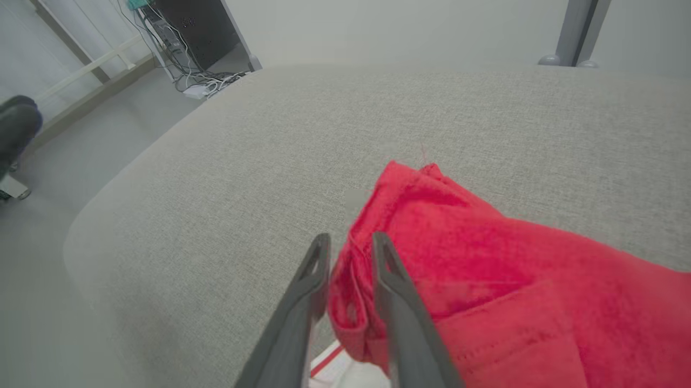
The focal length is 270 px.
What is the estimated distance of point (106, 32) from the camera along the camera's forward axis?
76.89 inches

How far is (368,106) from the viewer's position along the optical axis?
306 millimetres

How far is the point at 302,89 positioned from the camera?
393 mm

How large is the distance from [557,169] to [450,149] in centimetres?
7.7

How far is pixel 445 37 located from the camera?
58.8 cm

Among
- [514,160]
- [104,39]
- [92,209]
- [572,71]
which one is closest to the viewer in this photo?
[514,160]

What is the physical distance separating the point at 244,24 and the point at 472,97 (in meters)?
0.952

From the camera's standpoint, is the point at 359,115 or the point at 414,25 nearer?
the point at 359,115

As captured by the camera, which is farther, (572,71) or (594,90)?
(572,71)

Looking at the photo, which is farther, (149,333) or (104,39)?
(104,39)

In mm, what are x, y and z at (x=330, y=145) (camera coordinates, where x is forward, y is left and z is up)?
(274, 15, 73)

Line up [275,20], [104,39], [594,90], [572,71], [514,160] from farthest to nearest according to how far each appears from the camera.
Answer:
[104,39] → [275,20] → [572,71] → [594,90] → [514,160]

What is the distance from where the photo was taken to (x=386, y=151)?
0.244 meters

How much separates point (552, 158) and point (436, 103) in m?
0.125

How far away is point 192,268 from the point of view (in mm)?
236

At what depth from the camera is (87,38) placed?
6.134ft

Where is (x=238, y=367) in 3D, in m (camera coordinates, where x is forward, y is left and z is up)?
(0.176, 0.070, -0.102)

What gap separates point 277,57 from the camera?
0.930 m

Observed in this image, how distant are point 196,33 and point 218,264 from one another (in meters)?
1.849

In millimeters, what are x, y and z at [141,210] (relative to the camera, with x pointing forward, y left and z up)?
(317, 244, 6)

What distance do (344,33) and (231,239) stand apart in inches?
28.17

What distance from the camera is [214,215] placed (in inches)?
10.30

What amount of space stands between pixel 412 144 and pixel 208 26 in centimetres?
189.9
